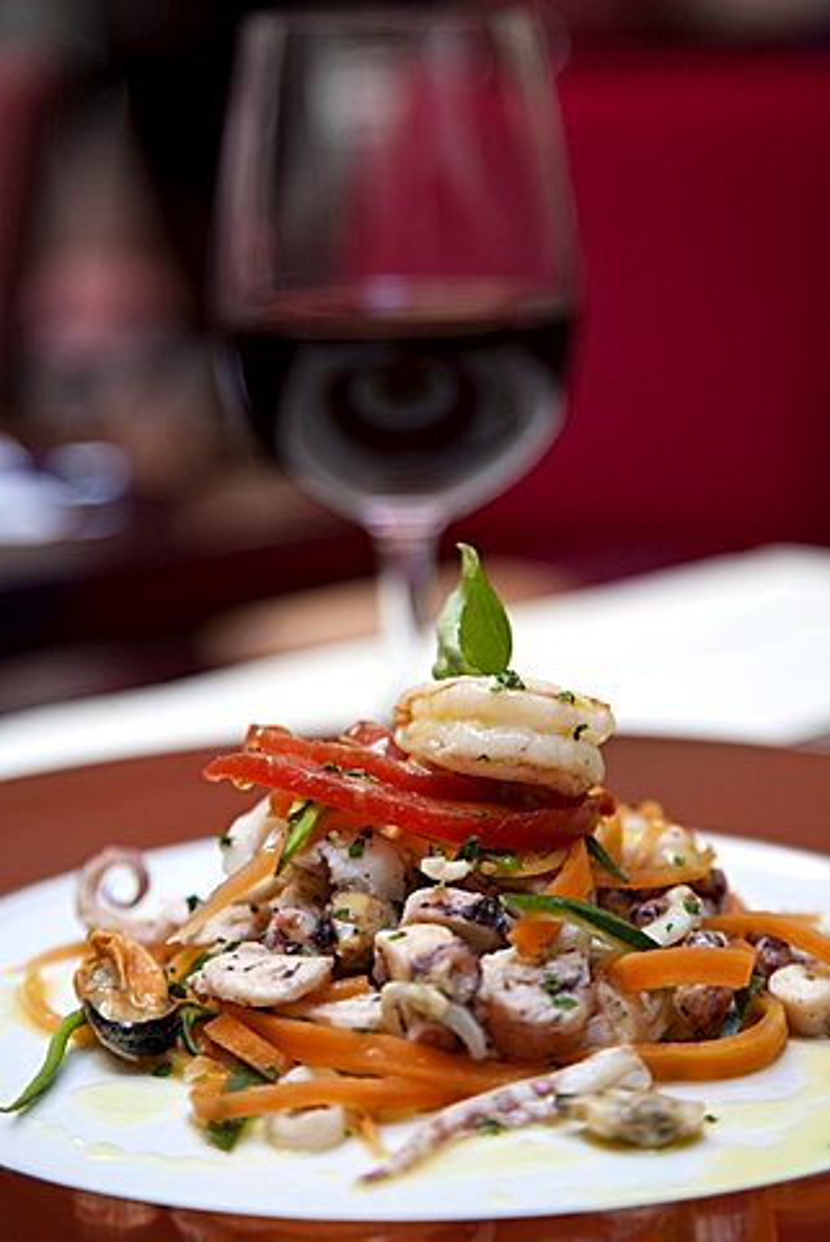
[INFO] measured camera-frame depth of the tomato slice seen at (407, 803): 69 cm
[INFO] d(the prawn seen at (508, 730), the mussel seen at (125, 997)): 9 cm
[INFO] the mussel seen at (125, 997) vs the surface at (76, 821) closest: the mussel seen at (125, 997)
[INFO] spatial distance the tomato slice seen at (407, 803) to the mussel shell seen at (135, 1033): 7 cm
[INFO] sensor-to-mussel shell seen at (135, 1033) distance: 66 cm
